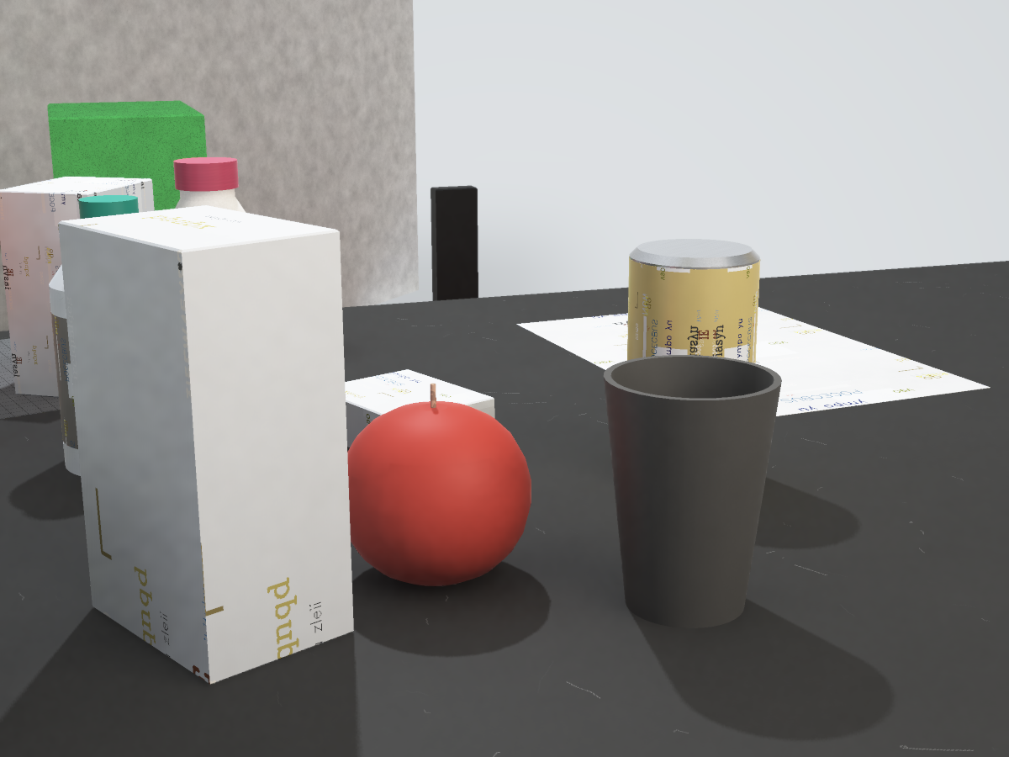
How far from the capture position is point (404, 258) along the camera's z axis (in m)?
5.909

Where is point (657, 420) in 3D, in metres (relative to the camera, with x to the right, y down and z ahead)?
(0.058, 0.016, 0.514)

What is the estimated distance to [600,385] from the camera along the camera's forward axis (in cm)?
89.7

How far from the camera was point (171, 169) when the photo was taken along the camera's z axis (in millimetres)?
2480

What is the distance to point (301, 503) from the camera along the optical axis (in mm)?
510

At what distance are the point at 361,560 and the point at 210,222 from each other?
17.6cm

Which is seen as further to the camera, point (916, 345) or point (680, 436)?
point (916, 345)

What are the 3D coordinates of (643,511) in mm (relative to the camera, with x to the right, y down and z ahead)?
(55, 52, 532)

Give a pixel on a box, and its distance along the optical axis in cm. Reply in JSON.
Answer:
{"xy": [212, 431], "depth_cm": 47.7}

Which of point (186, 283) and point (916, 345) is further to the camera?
point (916, 345)

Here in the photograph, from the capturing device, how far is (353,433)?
29.99 inches

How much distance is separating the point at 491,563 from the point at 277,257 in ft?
0.543

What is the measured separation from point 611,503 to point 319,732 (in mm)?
253

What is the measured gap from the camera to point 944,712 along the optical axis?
477 mm

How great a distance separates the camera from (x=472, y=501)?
1.795 ft

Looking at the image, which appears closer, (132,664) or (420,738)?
(420,738)

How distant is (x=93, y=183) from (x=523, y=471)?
442mm

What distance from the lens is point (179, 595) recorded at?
1.648 ft
